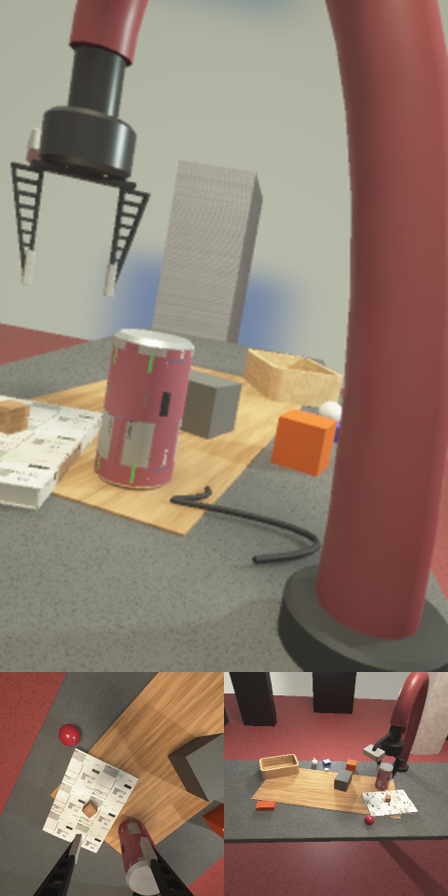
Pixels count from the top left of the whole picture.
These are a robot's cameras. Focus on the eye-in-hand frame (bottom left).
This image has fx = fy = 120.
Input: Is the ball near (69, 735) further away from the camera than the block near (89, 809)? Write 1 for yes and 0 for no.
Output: 0
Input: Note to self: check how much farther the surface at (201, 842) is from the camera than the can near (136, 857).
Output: ~5.4 inches
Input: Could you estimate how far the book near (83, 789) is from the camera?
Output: ~10.0 inches
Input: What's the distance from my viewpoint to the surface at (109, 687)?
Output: ~8.9 inches
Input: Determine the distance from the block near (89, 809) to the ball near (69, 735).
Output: ~5.7 inches
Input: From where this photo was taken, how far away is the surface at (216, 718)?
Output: ~9.9 inches
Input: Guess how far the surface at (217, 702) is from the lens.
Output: ~9.6 inches
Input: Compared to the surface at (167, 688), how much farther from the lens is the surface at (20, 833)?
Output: ~2.3 inches
